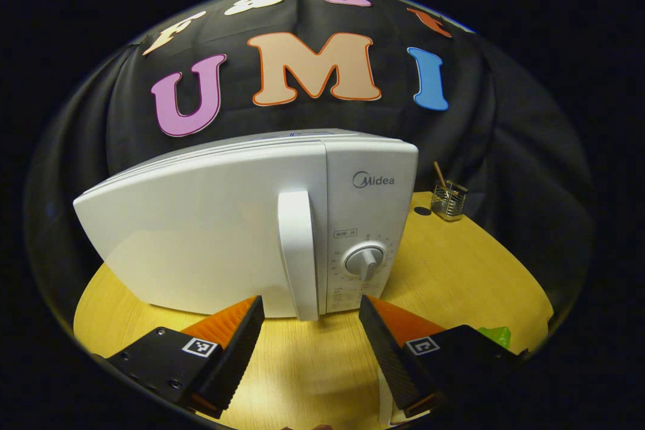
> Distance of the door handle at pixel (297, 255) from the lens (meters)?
0.120 m
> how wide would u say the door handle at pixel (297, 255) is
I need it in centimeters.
2.0 cm
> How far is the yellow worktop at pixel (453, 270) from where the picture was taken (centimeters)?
28.8 cm
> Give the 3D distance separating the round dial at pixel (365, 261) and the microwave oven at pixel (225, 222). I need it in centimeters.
12.1 cm
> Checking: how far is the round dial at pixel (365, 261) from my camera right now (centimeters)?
15.6 cm
